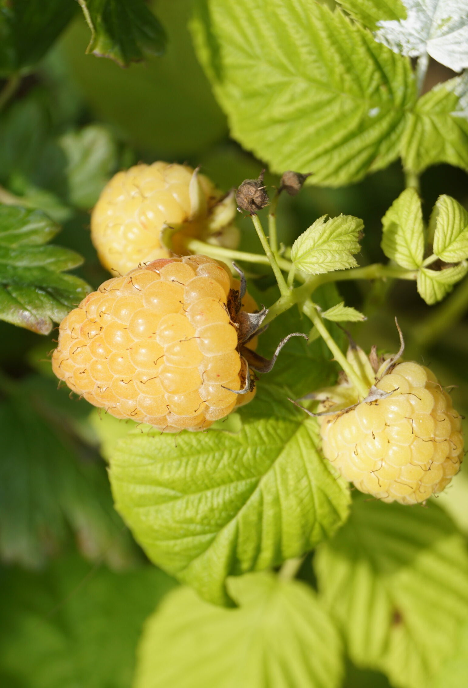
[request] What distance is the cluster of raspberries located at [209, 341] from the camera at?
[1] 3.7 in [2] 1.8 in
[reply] 1
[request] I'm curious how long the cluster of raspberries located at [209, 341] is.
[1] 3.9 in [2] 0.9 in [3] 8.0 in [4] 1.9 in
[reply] 4
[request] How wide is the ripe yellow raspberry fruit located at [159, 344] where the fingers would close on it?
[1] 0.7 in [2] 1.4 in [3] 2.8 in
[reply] 1
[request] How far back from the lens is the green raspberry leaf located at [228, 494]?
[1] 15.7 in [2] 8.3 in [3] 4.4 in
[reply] 3
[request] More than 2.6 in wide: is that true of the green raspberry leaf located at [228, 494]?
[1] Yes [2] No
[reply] 2
